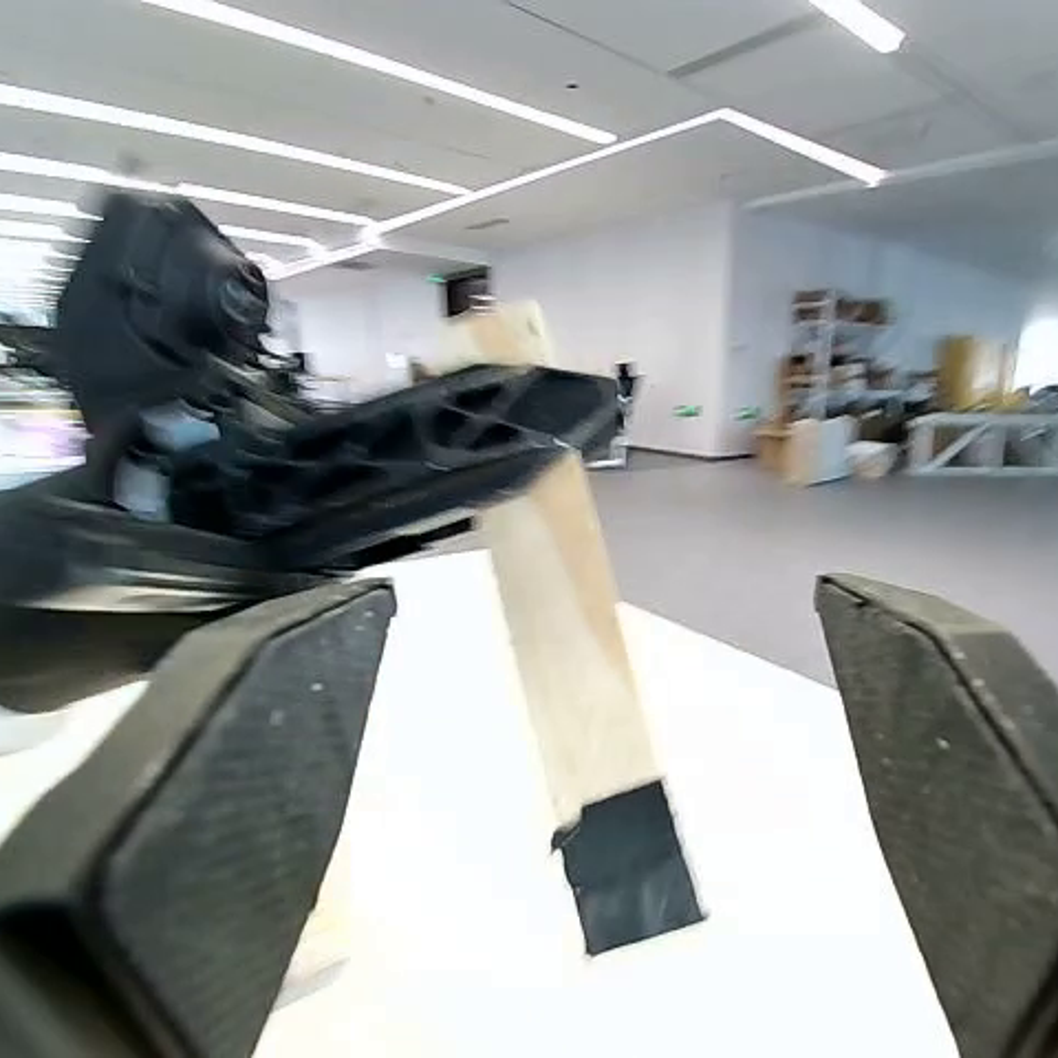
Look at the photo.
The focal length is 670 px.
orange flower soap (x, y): orange flower soap not visible
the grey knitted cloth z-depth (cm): not in frame
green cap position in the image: no green cap visible
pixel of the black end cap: <624, 867>
